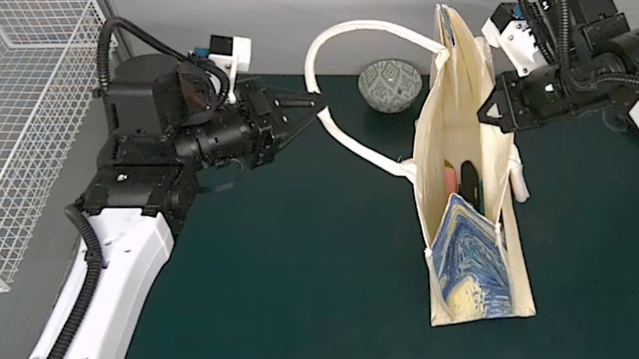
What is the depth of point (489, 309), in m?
0.901
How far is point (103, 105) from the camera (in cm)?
57.2
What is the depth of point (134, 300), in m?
0.502
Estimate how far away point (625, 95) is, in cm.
55.2
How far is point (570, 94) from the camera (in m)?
0.645
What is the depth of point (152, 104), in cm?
56.4
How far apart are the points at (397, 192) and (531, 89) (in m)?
0.189
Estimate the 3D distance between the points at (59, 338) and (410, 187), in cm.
37.4
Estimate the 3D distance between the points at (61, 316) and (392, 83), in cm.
81.9
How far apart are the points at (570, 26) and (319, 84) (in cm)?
29.5
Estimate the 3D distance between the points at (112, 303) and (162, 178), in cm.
12.5
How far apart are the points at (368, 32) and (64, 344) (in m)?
0.461
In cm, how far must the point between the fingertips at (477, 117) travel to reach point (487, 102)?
3.6
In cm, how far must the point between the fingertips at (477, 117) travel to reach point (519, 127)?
11.2
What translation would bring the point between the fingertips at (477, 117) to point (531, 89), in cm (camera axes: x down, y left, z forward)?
-2.8, -4.7, -11.0
